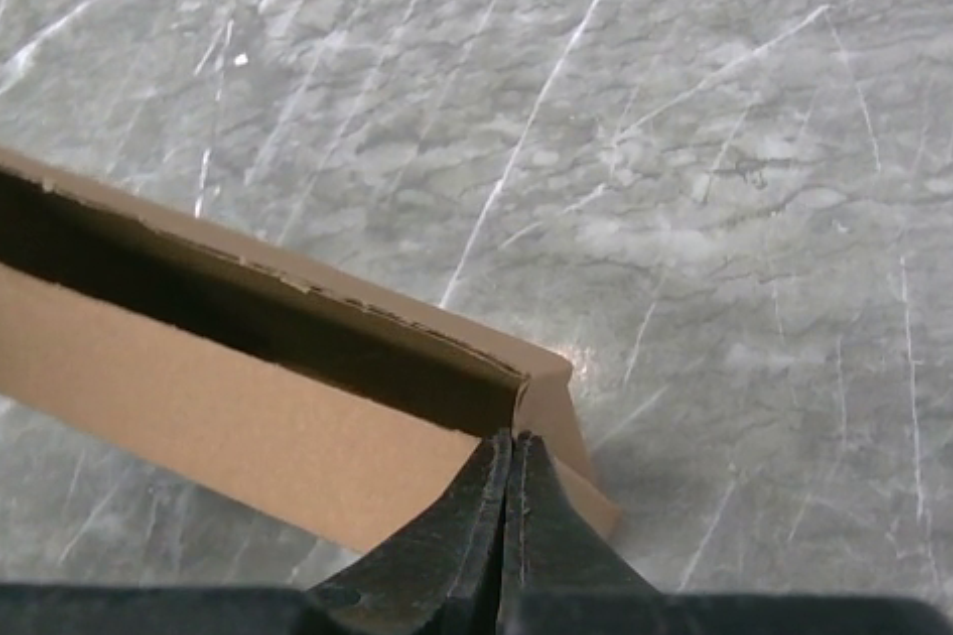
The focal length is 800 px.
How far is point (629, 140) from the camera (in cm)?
30.2
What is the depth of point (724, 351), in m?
0.279
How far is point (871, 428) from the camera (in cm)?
26.4
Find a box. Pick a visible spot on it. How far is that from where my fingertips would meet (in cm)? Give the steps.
Where the fingertips would meet: at (512, 456), depth: about 14.9 cm
Box: at (321, 398), depth: about 16.1 cm
Ahead = object depth - fingertip depth = 16.1 - 14.9 = 1.2 cm
Right of the fingertips: about -3.9 cm
Down from the fingertips: about -1.0 cm
Total distance = sqrt(ahead^2 + right^2 + down^2) = sqrt(1.2^2 + (-3.9)^2 + (-1.0)^2) = 4.2 cm
